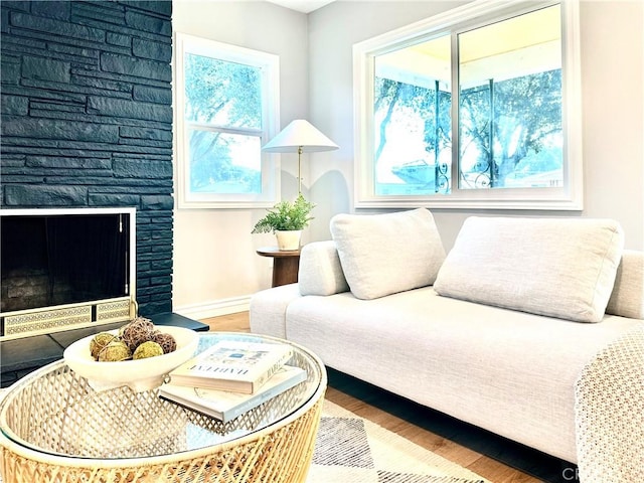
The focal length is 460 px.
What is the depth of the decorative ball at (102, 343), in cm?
107.1
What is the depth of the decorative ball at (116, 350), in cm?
101.0
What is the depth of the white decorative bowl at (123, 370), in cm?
99.2
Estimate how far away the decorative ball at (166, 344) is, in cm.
108.0
